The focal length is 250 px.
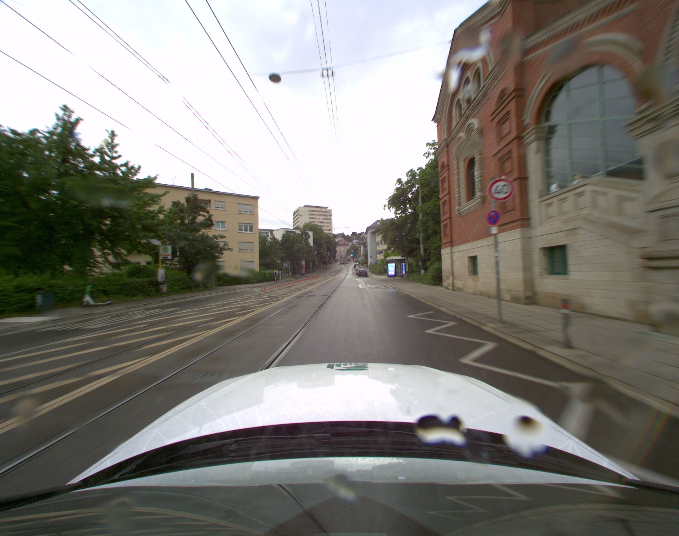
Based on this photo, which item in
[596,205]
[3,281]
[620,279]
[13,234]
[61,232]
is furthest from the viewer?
[61,232]

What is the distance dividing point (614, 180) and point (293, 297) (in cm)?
1302

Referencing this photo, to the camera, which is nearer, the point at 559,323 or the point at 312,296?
the point at 559,323

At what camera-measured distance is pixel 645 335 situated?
475 centimetres

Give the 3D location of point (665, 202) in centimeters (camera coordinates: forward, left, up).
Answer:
(476, -602, 118)

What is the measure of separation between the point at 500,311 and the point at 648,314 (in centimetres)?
309

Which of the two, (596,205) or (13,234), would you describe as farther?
(13,234)

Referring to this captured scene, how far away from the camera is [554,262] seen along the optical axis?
26.8 feet

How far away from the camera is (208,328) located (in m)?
6.92

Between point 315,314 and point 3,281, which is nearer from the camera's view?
point 315,314

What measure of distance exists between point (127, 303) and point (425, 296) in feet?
51.1

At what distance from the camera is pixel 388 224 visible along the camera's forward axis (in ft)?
87.7

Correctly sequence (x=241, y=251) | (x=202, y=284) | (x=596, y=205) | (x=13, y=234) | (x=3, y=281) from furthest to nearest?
(x=241, y=251)
(x=202, y=284)
(x=13, y=234)
(x=3, y=281)
(x=596, y=205)

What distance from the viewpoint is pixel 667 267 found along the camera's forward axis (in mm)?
4769

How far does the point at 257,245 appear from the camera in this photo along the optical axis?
37.7 meters

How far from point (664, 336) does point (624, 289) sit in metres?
1.56

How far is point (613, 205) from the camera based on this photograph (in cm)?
617

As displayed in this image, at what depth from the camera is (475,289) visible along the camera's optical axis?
12.6 metres

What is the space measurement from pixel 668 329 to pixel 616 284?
1.49m

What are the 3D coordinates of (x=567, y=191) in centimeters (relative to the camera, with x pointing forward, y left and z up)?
(744, -653, 218)

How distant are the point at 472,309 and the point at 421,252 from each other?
58.1ft

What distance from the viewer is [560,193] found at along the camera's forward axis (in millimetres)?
7658

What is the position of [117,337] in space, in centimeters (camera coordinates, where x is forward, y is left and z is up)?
(633, 566, -174)
